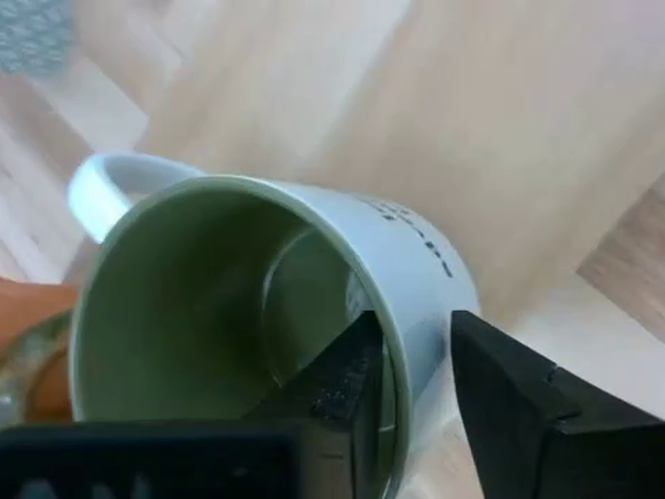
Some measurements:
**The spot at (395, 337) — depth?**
8.4cm

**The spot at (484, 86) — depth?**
14.1cm

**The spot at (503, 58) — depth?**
13.7cm

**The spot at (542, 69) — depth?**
13.3cm

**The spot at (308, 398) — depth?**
6.4cm

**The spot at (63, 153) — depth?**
30.4cm

